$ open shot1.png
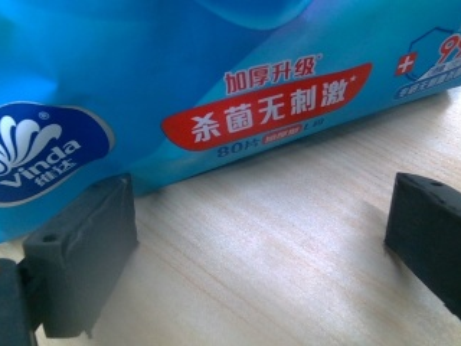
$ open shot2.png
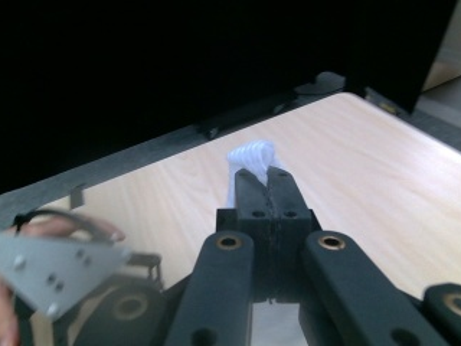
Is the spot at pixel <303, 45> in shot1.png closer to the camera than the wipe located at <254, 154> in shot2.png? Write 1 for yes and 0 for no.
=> 1
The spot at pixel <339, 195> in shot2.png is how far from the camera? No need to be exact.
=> About 17in.
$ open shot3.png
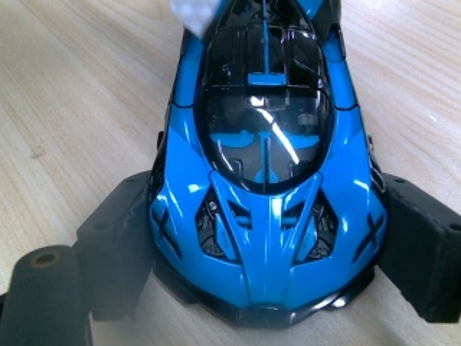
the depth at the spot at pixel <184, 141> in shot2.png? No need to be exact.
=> About 69in.
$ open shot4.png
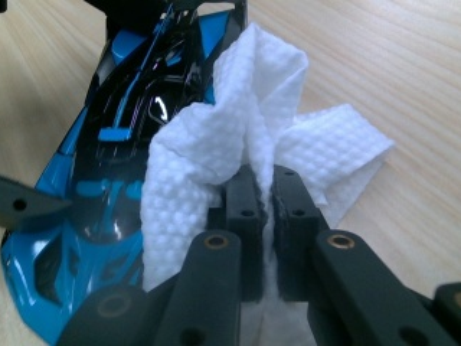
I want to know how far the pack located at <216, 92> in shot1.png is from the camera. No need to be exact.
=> About 3in.
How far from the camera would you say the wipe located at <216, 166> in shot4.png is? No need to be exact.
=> About 3in.
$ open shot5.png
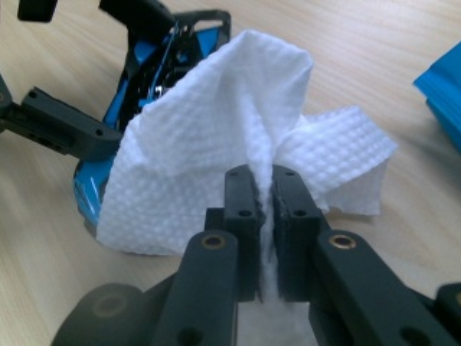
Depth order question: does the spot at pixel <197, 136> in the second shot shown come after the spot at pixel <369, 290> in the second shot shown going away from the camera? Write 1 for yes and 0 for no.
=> 1
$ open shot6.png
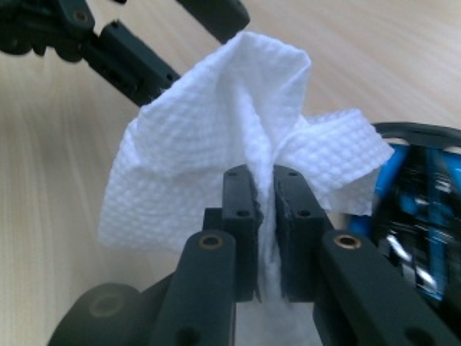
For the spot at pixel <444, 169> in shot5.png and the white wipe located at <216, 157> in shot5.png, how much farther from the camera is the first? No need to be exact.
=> About 2in.
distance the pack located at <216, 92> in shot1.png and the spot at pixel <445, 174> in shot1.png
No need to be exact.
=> About 3in.
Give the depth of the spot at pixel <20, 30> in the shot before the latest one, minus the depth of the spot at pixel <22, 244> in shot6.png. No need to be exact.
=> 4in.
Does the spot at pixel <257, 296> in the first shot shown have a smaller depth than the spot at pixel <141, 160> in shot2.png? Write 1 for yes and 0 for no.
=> 1
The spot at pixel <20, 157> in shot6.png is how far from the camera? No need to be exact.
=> About 9in.
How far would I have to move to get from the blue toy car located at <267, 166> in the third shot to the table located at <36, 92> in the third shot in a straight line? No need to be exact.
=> About 5in.
